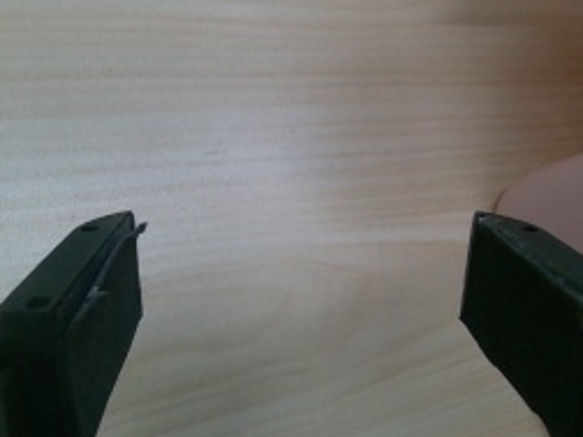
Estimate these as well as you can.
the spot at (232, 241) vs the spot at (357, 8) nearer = the spot at (232, 241)
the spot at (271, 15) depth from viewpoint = 7.0 inches
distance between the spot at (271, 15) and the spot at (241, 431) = 5.5 inches
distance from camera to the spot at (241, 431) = 6.0 inches
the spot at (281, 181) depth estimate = 6.6 inches
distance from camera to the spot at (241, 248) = 6.3 inches
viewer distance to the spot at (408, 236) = 7.2 inches
